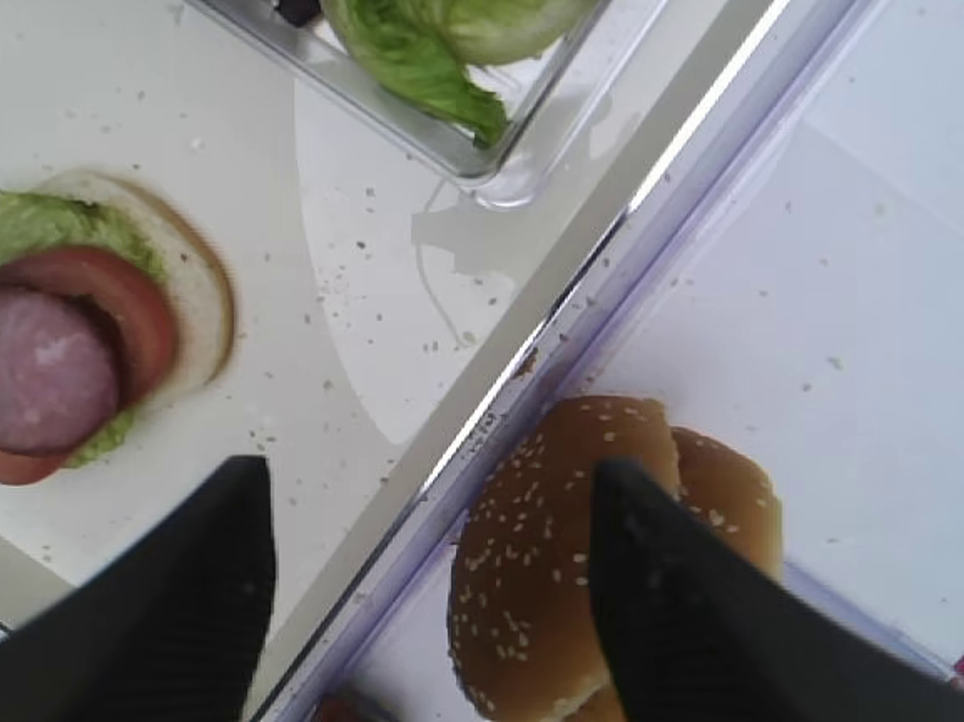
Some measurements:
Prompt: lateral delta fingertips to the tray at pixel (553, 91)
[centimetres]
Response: right by 3.0 cm

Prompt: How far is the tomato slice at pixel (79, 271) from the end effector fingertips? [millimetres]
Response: about 178 mm

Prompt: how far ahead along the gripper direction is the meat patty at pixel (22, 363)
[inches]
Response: about 5.0 in

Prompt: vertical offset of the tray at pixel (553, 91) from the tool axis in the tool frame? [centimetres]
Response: up by 4.7 cm

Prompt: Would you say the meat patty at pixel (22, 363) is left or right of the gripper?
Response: left

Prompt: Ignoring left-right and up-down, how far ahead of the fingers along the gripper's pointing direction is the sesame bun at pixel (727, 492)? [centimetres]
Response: about 7.2 cm

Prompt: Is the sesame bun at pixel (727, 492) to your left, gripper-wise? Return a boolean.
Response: false

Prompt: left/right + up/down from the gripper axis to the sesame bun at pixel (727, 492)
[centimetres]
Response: right by 7.3 cm, down by 4.6 cm

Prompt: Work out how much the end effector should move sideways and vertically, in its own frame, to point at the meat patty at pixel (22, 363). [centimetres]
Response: left by 12.5 cm, down by 3.7 cm

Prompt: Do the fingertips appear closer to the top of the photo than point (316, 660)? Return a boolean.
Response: true

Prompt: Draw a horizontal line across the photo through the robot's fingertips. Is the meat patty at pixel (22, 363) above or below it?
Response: above

